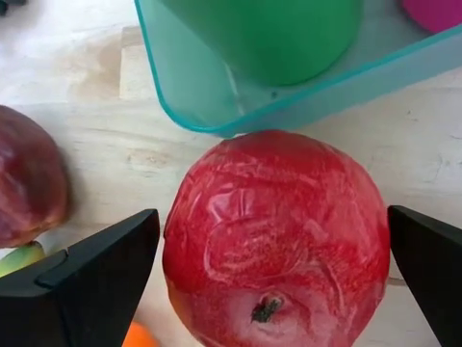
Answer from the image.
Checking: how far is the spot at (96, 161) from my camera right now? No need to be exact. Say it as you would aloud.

Nineteen centimetres.

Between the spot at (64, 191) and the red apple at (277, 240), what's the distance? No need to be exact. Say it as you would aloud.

Fifteen centimetres.

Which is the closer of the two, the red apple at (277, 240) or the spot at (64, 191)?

The red apple at (277, 240).

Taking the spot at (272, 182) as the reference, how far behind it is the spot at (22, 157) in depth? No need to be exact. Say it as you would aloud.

Nine centimetres.

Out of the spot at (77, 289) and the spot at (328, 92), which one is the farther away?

The spot at (328, 92).

